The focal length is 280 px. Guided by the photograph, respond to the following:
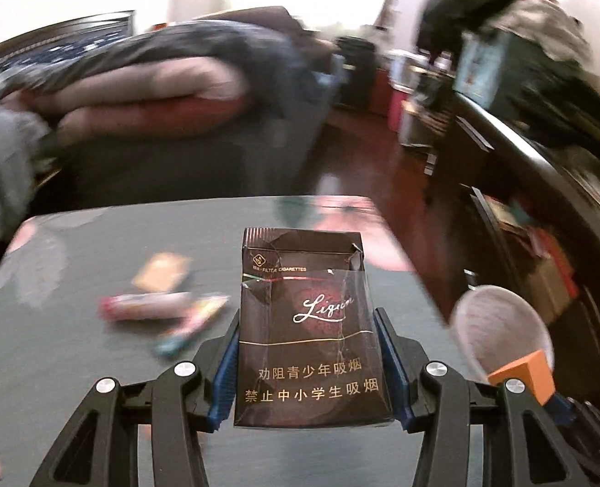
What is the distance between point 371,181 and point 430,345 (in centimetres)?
141.9

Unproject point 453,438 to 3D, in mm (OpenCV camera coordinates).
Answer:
(36, 47, 47)

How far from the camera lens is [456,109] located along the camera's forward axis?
3.531ft

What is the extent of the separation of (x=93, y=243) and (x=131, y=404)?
0.314m

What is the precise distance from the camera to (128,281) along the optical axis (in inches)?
10.13

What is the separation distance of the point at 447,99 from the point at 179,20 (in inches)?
115.81

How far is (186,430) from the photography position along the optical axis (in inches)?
2.10

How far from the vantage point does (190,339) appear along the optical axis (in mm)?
220

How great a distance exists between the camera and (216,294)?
263 millimetres

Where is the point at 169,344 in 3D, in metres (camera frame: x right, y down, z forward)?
(-0.110, 0.084, 0.207)

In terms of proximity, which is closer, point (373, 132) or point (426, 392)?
point (426, 392)

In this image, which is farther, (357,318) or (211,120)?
(211,120)

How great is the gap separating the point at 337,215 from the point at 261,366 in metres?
0.306

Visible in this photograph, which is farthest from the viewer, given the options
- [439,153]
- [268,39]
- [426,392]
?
[439,153]

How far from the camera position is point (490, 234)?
0.699 m

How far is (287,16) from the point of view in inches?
19.95

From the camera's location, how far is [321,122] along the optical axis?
4.999ft

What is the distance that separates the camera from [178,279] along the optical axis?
0.253 metres

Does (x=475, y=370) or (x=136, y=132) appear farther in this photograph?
(x=136, y=132)

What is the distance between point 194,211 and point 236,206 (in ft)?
0.189

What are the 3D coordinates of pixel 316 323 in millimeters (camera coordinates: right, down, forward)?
(6, 29, 98)

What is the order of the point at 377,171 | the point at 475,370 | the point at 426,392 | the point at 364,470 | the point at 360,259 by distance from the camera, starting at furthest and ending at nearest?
the point at 377,171 > the point at 475,370 > the point at 364,470 > the point at 360,259 > the point at 426,392

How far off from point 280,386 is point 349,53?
9.123 ft
